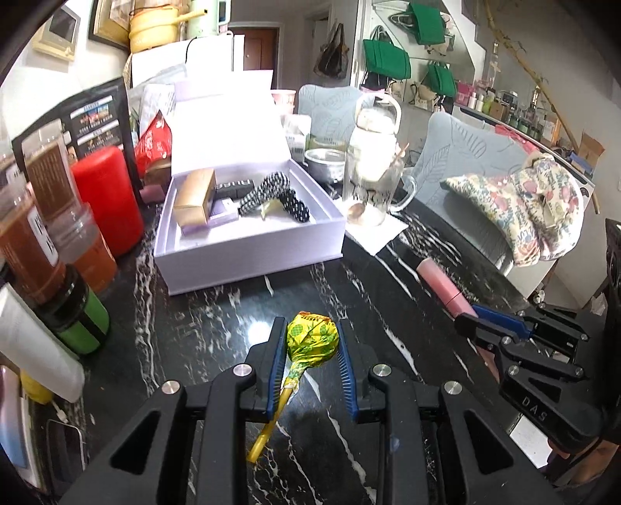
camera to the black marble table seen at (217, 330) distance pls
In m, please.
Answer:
The black marble table seen at (217, 330) sits about 0.220 m away.
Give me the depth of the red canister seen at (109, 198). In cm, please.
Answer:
22.8 cm.
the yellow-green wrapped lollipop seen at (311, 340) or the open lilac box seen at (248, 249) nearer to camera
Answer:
The yellow-green wrapped lollipop is closer to the camera.
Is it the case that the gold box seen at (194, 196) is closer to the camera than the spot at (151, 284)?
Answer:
No
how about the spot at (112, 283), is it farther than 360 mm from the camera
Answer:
No
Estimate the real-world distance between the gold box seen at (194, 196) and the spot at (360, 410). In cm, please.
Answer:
They're about 32.2 cm apart.
